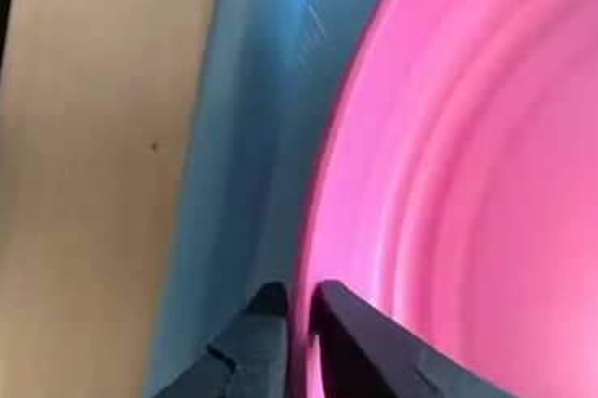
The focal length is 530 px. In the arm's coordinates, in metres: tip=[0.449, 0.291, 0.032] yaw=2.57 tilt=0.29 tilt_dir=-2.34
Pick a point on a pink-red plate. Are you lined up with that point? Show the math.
Pink-red plate: pixel (535, 214)
Spot straight below the gripper: (293, 281)
Gap right in the image ~ 0.057 m
Gap up in the image ~ 0.017 m
Image right, in the arm's axes = (cos(yaw), sin(yaw)) = (cos(2.57), sin(2.57)) = (-0.841, 0.541)
Image up, in the arm's axes = (-sin(yaw), cos(yaw)) = (-0.541, -0.841)
Move = gap right * image right + gap up * image up = 0.057 * (-0.841, 0.541) + 0.017 * (-0.541, -0.841) = (-0.057, 0.017) m
New position = tip + move = (0.449, 0.291) + (-0.057, 0.017) = (0.392, 0.308) m
Distance to move = sqrt((-0.057)**2 + 0.017**2) = 0.059 m
Lined up (within 0.02 m)? 0.059 >= 0.02, so no
